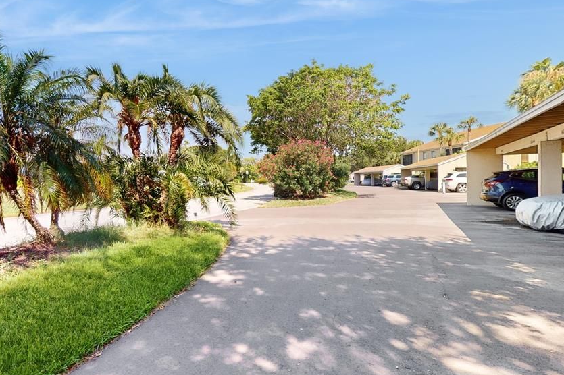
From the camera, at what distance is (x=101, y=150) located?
806 centimetres

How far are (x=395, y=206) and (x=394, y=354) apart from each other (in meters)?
15.2

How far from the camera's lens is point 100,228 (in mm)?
8739

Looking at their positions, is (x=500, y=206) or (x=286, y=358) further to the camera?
(x=500, y=206)

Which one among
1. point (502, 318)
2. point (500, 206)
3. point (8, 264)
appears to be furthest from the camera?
point (500, 206)

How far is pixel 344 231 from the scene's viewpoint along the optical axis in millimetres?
10010

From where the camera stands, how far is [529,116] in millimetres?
8676

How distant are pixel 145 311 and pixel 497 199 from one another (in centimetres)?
1405

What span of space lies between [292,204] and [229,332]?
53.1ft

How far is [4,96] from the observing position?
5.91 metres

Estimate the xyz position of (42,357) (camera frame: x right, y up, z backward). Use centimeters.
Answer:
(-197, -140, -285)

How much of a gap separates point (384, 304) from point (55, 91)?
6816 mm

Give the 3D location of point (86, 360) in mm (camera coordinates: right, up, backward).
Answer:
(-1686, -1493, -2998)

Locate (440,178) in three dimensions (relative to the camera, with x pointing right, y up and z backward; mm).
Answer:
(14182, 834, -31253)

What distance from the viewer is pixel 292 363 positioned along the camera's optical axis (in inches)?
115

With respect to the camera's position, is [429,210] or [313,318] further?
[429,210]

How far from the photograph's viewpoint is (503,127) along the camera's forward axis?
1103 cm

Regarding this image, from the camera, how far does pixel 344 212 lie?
608 inches

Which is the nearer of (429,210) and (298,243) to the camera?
(298,243)

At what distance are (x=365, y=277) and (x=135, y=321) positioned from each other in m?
3.29

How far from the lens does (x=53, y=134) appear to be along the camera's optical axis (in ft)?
20.2

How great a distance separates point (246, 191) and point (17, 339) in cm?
3623

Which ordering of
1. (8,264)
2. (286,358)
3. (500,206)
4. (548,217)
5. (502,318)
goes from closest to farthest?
(286,358)
(502,318)
(8,264)
(548,217)
(500,206)
